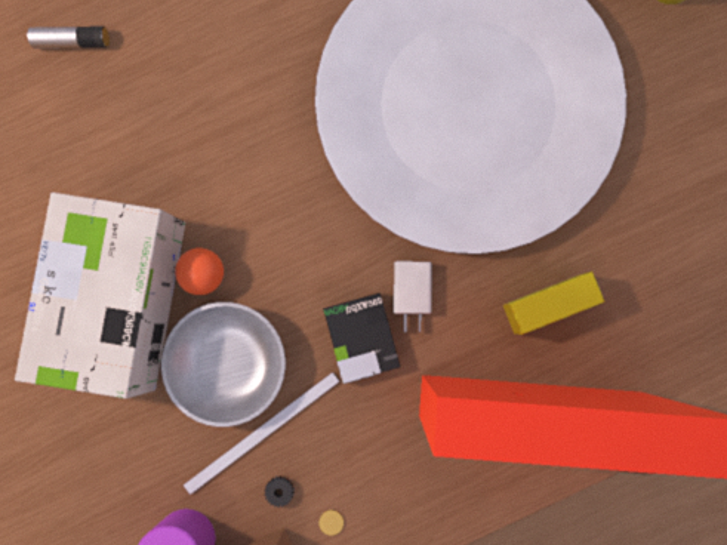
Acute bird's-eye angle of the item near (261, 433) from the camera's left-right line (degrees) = 37
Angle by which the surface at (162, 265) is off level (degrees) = 90
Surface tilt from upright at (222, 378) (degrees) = 90
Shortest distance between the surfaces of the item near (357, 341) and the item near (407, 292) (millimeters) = 7
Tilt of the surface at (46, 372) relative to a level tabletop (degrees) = 0
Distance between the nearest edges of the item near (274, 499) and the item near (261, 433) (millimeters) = 32
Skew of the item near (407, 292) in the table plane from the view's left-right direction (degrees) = 89
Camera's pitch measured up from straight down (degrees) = 5
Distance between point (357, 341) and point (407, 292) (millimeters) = 60
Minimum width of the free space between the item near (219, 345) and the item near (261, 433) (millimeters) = 19
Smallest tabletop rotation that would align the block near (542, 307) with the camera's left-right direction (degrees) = 21
